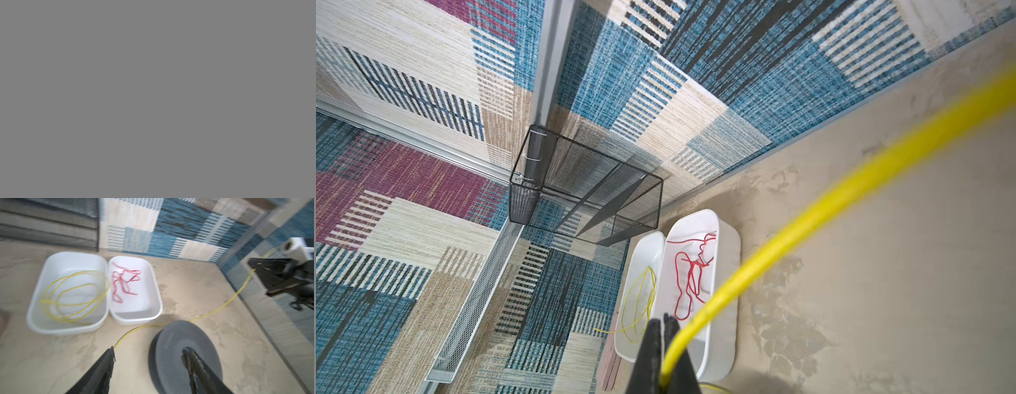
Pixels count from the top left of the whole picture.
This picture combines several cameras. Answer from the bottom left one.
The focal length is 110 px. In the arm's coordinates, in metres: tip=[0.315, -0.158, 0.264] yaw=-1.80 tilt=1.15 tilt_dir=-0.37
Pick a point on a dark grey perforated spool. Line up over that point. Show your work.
Dark grey perforated spool: at (169, 347)
Spot straight below the gripper: (119, 375)
Gap right in the picture: about 0.115 m
Gap up in the picture: about 0.054 m
Picture right, in the arm's axes = (cos(yaw), sin(yaw)) = (cos(-1.80), sin(-1.80)) = (-0.227, -0.974)
Picture up, in the arm's axes = (-sin(yaw), cos(yaw)) = (0.974, -0.227)
Move = gap right * picture right + gap up * picture up = 0.115 * (-0.227, -0.974) + 0.054 * (0.974, -0.227) = (0.026, -0.124) m
Goal = tip + move = (0.315, -0.158) + (0.026, -0.124) = (0.341, -0.282) m
Length of the move = sqrt(0.026^2 + (-0.124)^2) = 0.127 m
Lined up to begin with (within 0.02 m)? 0.127 >= 0.02, so no
